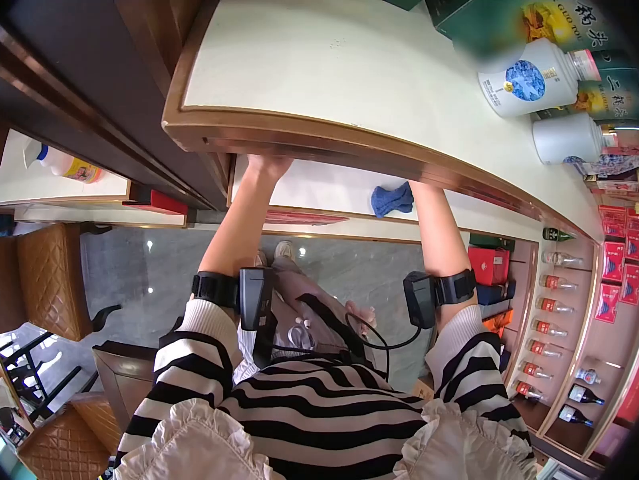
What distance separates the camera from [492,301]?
115.4cm

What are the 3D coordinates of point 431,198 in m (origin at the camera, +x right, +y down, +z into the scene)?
(0.132, -0.049, 0.266)

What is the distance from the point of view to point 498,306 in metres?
1.196

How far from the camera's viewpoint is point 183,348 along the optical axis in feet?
0.612

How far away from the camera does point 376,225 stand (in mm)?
1135

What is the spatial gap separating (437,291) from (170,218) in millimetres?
975

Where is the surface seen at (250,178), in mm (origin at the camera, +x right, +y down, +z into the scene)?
(-94, -86, 324)

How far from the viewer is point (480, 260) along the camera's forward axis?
1266mm

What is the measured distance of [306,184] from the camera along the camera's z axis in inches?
21.03

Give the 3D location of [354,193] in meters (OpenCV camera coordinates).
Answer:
(0.081, -0.109, 0.562)

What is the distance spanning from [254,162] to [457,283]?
0.313 meters

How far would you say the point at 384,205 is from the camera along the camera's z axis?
552mm

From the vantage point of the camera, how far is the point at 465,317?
243 millimetres

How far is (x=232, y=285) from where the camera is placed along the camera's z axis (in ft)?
0.842
